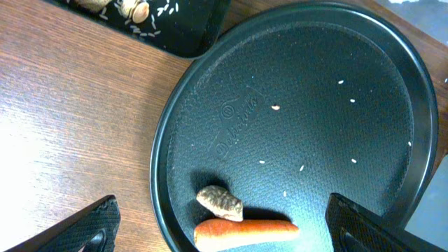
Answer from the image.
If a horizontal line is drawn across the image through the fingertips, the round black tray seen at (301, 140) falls above it.
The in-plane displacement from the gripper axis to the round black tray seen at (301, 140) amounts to 9.2 centimeters to the right and 6.2 centimeters down.
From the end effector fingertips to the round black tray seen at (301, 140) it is 20.1 centimeters.
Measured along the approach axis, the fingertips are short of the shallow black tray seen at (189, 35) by 16.7 centimeters.
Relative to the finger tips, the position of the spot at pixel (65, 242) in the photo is lower.
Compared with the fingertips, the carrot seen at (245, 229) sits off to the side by 2.4 centimeters to the right.
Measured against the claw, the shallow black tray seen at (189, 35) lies left.
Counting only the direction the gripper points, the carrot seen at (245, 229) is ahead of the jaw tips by 11.1 centimeters.
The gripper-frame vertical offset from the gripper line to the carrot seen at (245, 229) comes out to 14.8 centimeters down.
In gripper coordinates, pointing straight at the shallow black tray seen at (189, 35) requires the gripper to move up.
